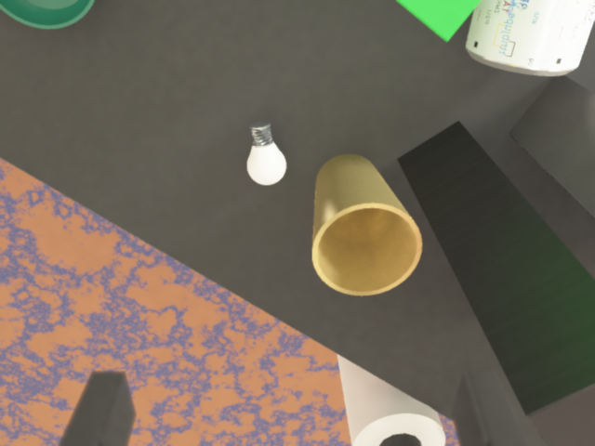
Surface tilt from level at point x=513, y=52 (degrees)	33 degrees
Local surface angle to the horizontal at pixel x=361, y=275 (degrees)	84 degrees
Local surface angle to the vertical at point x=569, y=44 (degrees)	70 degrees
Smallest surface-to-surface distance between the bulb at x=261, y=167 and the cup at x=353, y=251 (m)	0.025 m
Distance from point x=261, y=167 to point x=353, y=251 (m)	0.085 m
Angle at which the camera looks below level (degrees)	59 degrees
